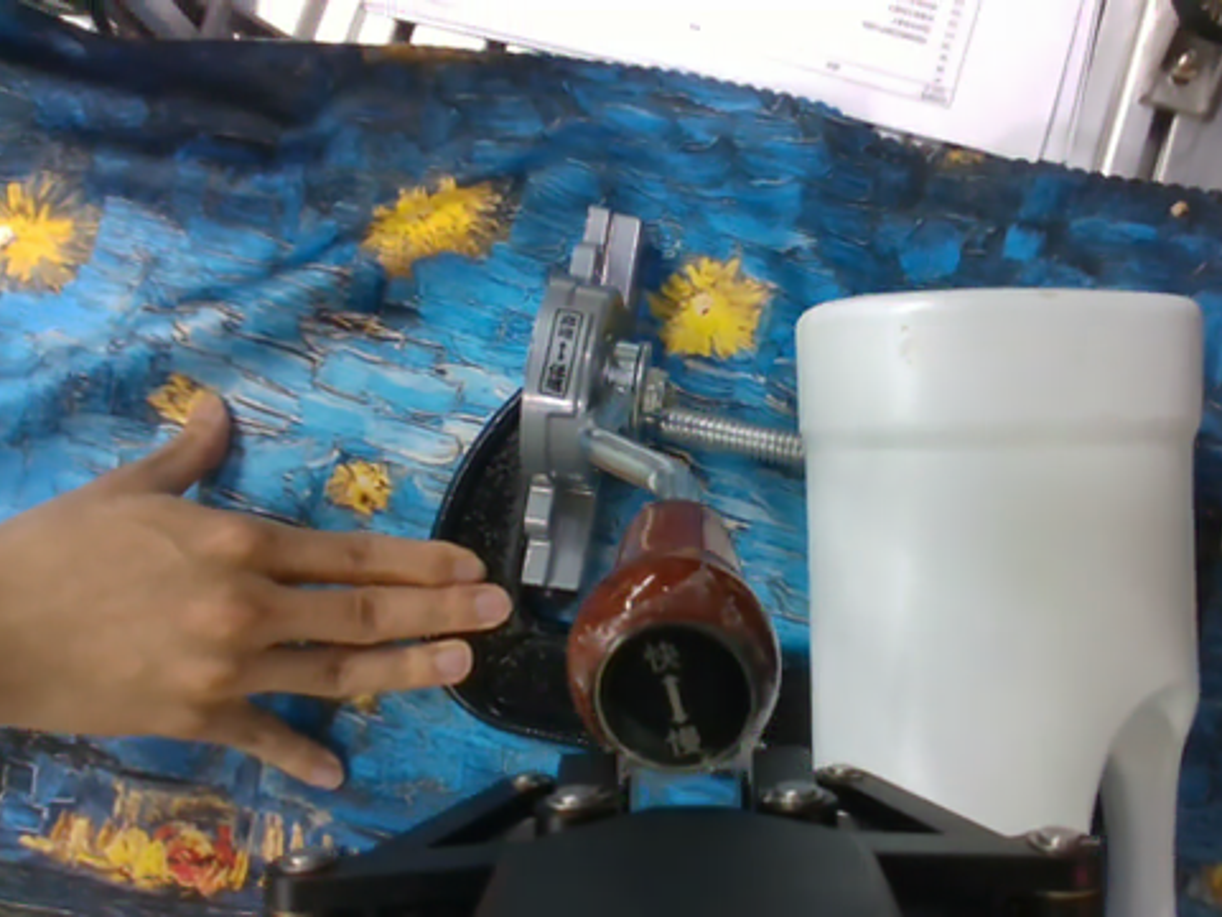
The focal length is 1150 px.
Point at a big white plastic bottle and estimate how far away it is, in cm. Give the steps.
Position in the image: (1001, 403)
Edges: (813, 603), (1192, 603)
Span in pixels = 1192 − 813 = 379 px
Physical span ≈ 11.7 cm
Distance = focal length × physical span ÷ span in pixels = 1150 × 11.7 ÷ 379 = 35.5 cm
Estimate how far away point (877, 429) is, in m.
0.340
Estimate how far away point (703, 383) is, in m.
0.465
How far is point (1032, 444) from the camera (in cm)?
33.3
